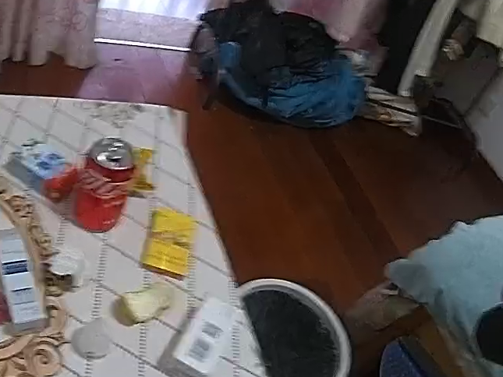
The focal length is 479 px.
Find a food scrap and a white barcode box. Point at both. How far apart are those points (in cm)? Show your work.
Food scrap: pixel (146, 301), depth: about 54.0 cm
White barcode box: pixel (201, 342), depth: about 49.8 cm
Gap across the image: about 7.2 cm
Depth gap = 54.0 - 49.8 = 4.2 cm
Total distance = sqrt(gap across the image^2 + depth gap^2) = sqrt(7.2^2 + 4.2^2) = 8.3 cm
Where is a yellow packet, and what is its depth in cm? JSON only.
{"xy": [169, 241], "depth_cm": 60.6}
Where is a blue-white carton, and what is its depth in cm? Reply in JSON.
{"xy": [15, 281], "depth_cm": 47.6}
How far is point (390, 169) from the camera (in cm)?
175.6
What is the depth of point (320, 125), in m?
1.718
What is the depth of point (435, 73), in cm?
215.9
